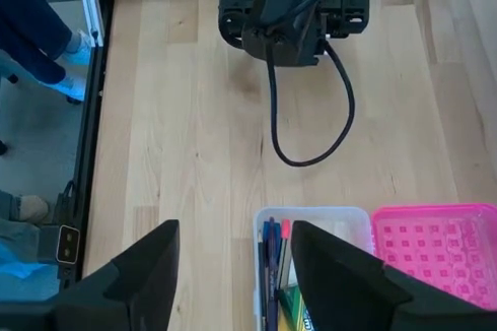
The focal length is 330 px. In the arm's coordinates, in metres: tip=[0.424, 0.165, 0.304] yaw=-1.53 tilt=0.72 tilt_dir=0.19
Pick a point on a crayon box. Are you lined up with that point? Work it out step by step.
Crayon box: at (298, 320)
Where the gripper would land, going straight down: (243, 284)
Offset right in the image ≈ 0.055 m
Offset up in the image ≈ -0.038 m
Image right, in the arm's axes = (cos(yaw), sin(yaw)) = (cos(-1.53), sin(-1.53)) = (0.041, -0.999)
Image up, in the arm's axes = (-sin(yaw), cos(yaw)) = (0.999, 0.041)
Move = offset right * image right + offset up * image up = 0.055 * (0.041, -0.999) + (-0.038) * (0.999, 0.041) = (-0.036, -0.057) m
Target = tip + move = (0.424, 0.165) + (-0.036, -0.057) = (0.388, 0.108) m
Distance to move = sqrt((-0.036)^2 + (-0.057)^2) = 0.067 m
Lined up (within 0.02 m)? 0.067 >= 0.02, so no
